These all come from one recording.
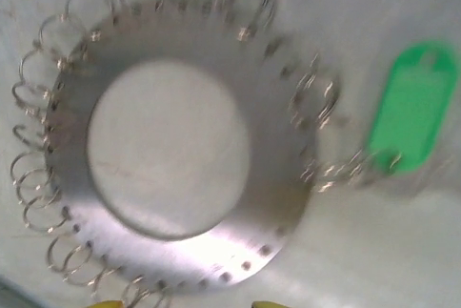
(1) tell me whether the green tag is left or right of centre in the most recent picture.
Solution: Right.
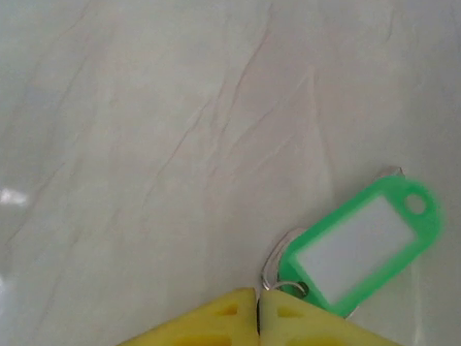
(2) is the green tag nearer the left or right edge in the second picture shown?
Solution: Right.
